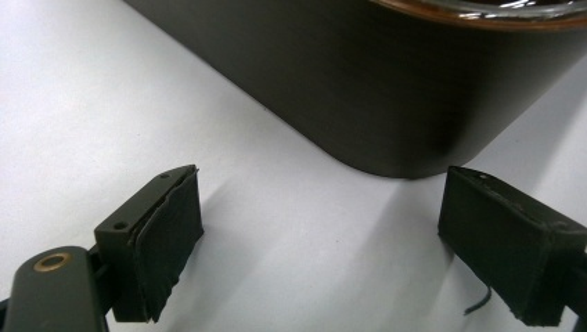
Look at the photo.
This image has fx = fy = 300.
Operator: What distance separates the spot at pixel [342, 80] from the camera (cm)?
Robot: 7.6cm
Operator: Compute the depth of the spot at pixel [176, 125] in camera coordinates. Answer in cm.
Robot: 11.9cm
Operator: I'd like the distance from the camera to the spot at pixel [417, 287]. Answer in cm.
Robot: 9.1cm
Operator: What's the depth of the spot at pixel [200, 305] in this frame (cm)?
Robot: 8.9cm
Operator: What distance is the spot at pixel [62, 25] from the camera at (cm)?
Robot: 14.7cm
